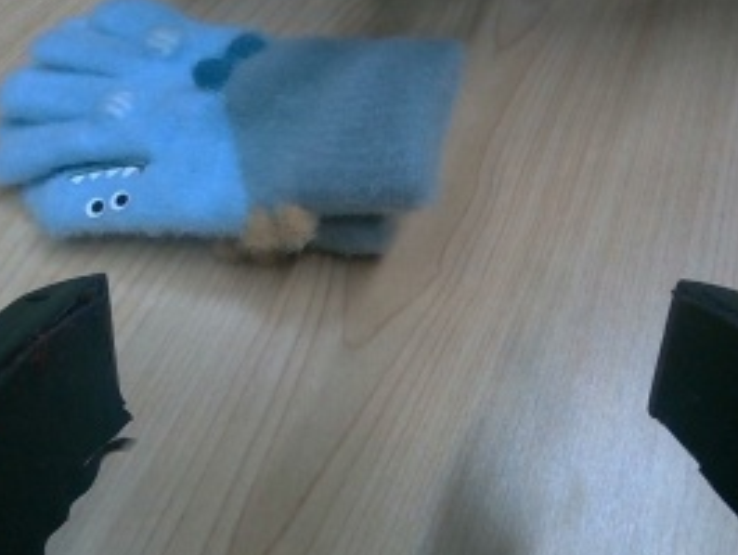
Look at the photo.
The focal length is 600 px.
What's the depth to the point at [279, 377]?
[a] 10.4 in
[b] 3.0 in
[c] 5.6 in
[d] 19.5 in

c

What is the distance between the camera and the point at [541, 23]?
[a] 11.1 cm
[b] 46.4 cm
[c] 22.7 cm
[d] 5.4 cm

c

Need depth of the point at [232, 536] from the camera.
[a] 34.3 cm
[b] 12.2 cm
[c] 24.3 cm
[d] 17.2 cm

b

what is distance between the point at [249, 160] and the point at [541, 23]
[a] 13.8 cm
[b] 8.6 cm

a

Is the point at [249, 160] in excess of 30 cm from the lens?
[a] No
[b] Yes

a

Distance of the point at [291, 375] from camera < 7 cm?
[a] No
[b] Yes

a

